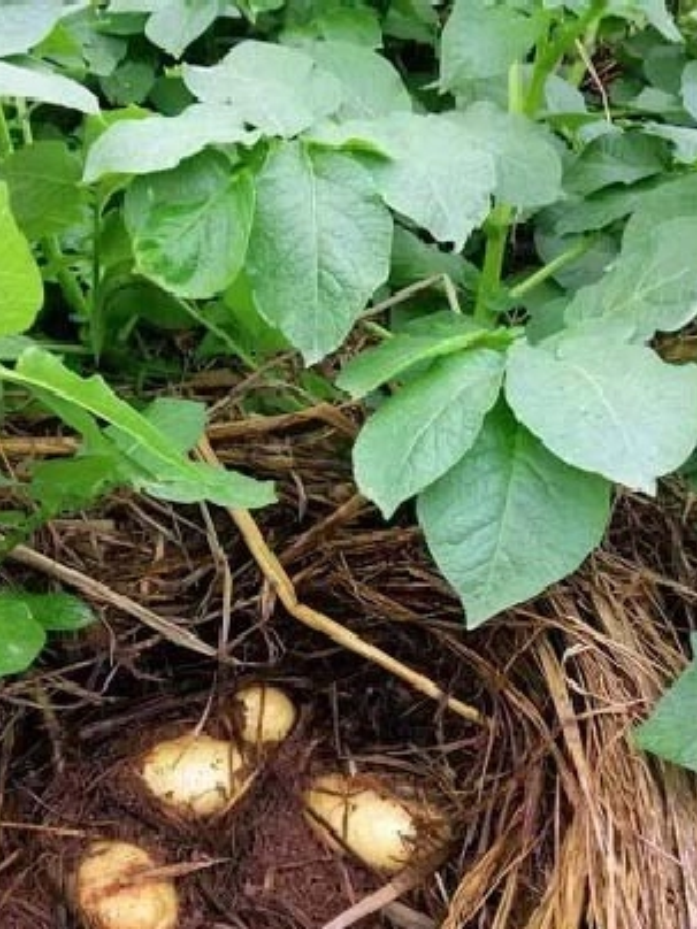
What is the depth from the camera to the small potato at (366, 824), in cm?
95.8
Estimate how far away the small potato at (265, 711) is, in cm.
101.1
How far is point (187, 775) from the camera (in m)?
0.977
